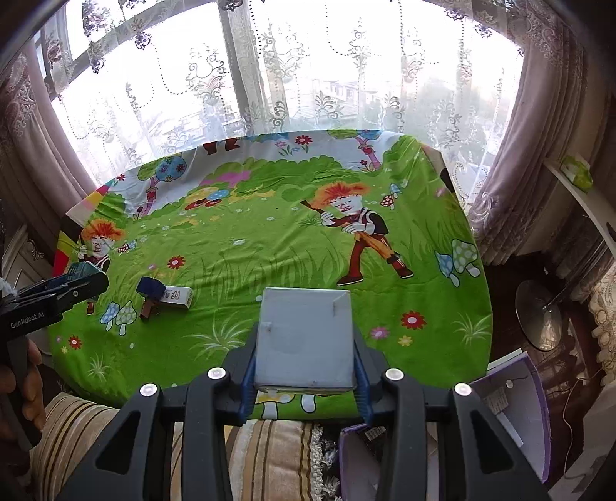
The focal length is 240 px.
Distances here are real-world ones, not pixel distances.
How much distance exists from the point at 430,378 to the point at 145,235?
1.990 ft

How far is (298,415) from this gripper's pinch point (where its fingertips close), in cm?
17.1

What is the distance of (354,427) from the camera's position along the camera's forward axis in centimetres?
21.1

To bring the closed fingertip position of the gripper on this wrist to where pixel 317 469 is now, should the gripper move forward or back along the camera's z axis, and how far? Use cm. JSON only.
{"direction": "forward", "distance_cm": 4.5}

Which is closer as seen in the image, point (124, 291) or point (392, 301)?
point (392, 301)

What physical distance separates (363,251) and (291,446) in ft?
0.967

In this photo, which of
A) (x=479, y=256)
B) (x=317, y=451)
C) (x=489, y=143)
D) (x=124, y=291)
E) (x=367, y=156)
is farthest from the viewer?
(x=489, y=143)

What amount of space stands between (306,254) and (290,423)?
0.248m

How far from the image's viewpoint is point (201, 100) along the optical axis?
1.743 feet

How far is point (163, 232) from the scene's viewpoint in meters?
0.456

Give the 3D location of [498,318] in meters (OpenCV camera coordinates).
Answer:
(0.931, 0.244, 0.829)

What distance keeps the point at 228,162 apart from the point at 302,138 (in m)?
0.206

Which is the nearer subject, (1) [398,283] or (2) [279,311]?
(2) [279,311]

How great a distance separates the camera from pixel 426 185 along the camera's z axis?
1.186 ft

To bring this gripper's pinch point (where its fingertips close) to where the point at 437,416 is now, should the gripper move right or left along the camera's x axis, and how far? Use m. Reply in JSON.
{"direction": "right", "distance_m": 0.046}

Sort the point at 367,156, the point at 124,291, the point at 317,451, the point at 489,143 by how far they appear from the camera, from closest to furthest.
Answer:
the point at 317,451 → the point at 124,291 → the point at 367,156 → the point at 489,143

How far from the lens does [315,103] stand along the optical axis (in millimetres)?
546

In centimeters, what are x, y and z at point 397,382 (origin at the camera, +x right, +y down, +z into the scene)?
(3.3, 4.0, 7.1)

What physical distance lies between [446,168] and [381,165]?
19.5cm

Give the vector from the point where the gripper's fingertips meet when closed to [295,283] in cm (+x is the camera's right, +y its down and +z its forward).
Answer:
(-1.3, -1.2, 21.6)

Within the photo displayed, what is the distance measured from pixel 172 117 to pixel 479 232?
3.984ft

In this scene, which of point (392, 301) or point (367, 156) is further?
point (367, 156)

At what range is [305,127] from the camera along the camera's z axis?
23.36 inches

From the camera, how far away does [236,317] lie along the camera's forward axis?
0.320 meters

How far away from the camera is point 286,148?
561mm

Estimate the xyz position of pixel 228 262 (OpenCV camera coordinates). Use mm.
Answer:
(-124, -7, 381)

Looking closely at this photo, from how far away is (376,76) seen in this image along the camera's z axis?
476 millimetres
